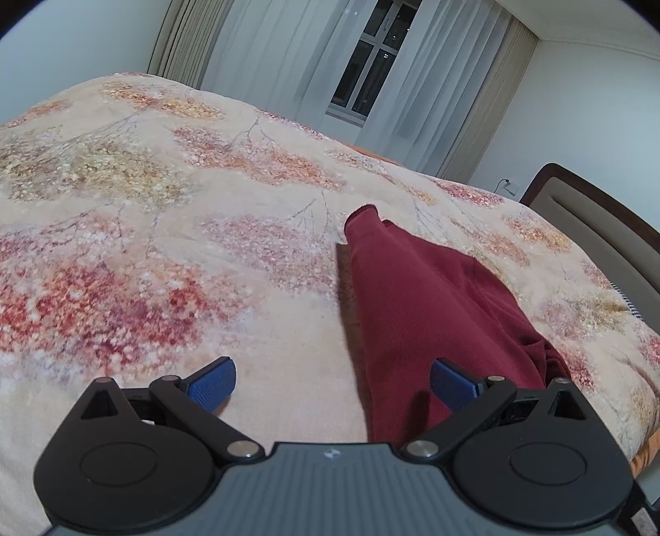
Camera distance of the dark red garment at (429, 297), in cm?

18.5

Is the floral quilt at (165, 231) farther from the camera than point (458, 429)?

yes

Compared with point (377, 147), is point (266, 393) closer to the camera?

yes

